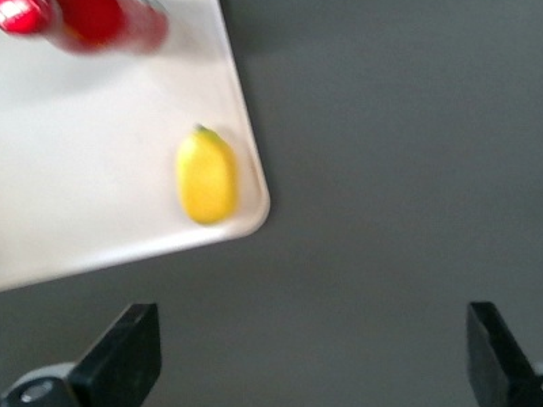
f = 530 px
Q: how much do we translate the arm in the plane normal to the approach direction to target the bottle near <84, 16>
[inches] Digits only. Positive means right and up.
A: [-5.7, +4.0]
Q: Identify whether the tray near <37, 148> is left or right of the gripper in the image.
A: left
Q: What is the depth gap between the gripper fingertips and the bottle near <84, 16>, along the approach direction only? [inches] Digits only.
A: 6.9
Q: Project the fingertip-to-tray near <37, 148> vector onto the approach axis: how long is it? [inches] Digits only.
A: 12.1
